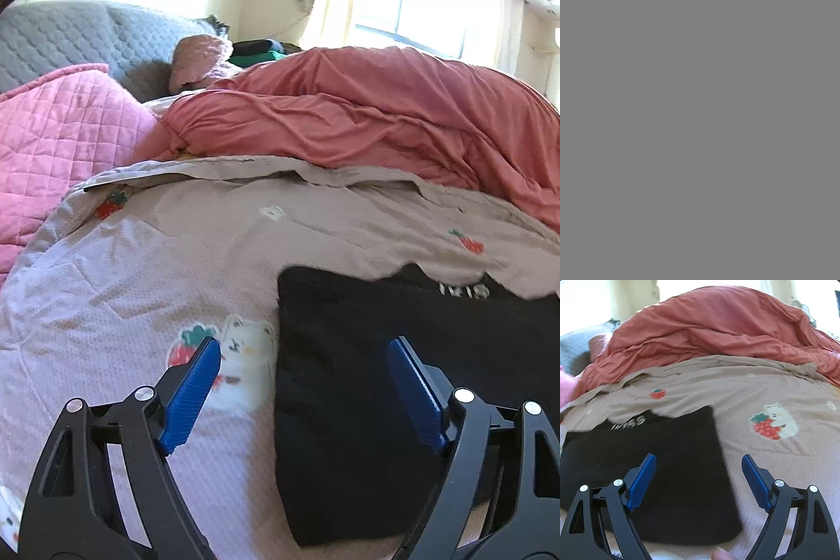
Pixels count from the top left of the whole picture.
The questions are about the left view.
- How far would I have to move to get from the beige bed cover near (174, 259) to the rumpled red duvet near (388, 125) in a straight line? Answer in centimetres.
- around 46.9 cm
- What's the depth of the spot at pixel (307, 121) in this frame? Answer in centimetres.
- around 43.3 cm
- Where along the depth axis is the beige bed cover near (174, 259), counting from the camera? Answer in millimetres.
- around 282 mm
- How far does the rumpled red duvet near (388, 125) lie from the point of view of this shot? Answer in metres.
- around 0.436 m
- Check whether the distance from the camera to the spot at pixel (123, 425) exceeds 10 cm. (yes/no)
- no
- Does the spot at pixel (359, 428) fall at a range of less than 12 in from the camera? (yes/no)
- yes
